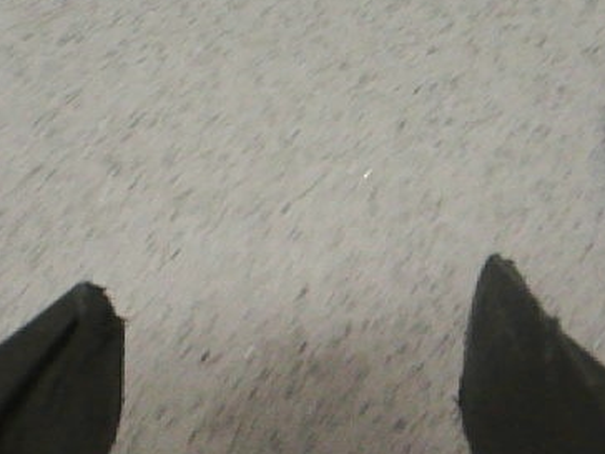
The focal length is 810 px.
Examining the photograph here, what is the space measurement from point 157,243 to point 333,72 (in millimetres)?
99

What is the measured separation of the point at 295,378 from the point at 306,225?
5.5cm

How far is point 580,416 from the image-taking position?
90 millimetres

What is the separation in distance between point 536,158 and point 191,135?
5.22 inches

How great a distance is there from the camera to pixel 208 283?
0.29 metres

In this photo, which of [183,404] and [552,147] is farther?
[552,147]

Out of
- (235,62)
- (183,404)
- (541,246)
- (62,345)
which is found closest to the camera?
(62,345)

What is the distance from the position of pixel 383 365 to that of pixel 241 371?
0.05 metres

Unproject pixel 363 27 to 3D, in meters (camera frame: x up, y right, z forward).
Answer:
(0.083, 0.025, 0.334)

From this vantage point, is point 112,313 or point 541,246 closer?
point 112,313

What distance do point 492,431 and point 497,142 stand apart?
0.22 m

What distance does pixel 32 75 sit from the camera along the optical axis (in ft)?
1.06

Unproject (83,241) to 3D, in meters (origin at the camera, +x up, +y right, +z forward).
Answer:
(-0.005, -0.079, 0.295)

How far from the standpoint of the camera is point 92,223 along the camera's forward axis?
0.30 meters

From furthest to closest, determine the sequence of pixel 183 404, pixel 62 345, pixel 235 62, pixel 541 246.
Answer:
pixel 235 62 → pixel 541 246 → pixel 183 404 → pixel 62 345

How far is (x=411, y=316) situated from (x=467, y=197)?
0.170 feet

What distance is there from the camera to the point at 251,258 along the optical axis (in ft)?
0.96

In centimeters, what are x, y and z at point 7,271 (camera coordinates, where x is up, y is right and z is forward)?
(-1.6, -10.4, 29.0)

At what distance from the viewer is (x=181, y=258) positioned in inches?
11.54

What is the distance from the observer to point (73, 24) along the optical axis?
1.091 ft

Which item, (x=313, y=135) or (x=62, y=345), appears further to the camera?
(x=313, y=135)

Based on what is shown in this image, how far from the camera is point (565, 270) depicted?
29.5 centimetres

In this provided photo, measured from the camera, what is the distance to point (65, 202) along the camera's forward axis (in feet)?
0.99
